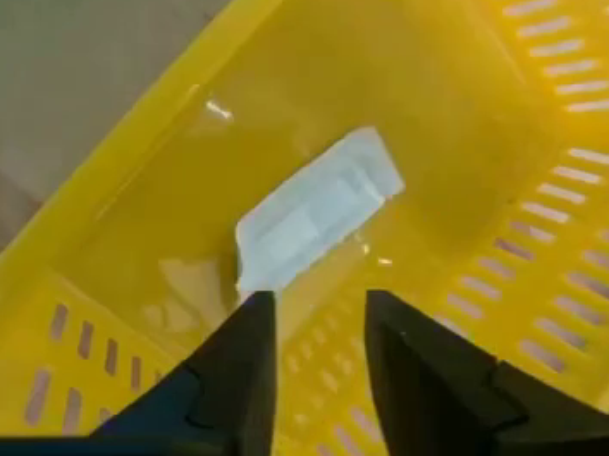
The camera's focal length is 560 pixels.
the yellow bin @ (594, 124) depth: 6 inches
fingers-to-yellow bin @ (594, 124) vertical offset, tool frame: Up: 1 inch
the yellow bin @ (594, 124) sideways distance from gripper: Right: 3 inches
